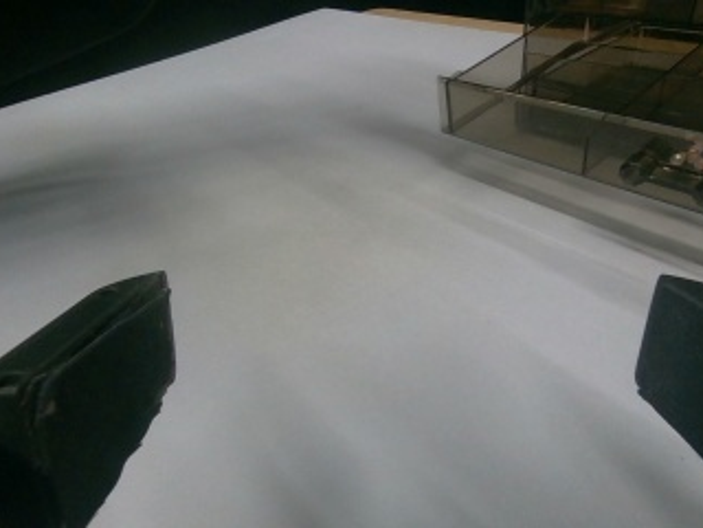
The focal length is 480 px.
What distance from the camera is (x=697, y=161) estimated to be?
16.5 cm

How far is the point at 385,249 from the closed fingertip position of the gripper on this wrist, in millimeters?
121

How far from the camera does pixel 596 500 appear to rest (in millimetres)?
132

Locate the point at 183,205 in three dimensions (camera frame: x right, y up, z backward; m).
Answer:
(-0.103, 0.036, -0.293)

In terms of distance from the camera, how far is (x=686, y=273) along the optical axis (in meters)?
0.192

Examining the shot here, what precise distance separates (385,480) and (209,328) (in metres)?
0.103

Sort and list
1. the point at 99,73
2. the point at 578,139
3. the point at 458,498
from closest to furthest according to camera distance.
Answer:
the point at 458,498, the point at 578,139, the point at 99,73

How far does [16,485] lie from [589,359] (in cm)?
16.7

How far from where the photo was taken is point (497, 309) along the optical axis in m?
0.192

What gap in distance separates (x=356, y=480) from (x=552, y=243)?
0.139m

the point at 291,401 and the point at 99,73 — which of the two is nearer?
the point at 291,401

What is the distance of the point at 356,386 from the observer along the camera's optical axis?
17.4cm

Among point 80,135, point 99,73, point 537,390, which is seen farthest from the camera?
point 99,73

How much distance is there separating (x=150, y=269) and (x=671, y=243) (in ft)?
0.814

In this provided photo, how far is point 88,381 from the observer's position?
0.211 feet

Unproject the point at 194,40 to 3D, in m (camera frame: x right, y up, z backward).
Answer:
(-0.198, 0.281, -0.599)

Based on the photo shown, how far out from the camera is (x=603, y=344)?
0.172 meters

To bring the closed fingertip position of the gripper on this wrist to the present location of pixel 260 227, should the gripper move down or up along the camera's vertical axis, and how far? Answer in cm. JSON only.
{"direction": "up", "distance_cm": 2.8}

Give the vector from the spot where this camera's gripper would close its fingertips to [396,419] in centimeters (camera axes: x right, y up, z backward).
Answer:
(0.6, -4.4, -4.9)

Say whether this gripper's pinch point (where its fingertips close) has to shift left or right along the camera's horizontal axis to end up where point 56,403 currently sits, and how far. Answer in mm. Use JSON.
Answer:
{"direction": "left", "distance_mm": 46}

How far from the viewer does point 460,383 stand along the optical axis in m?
0.168

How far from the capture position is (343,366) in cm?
18.1

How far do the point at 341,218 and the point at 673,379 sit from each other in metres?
0.194

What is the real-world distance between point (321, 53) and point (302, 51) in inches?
1.07

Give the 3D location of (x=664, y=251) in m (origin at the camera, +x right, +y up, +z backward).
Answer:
(0.135, 0.005, -0.204)

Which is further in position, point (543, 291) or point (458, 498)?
point (543, 291)

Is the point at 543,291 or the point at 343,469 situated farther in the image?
the point at 543,291
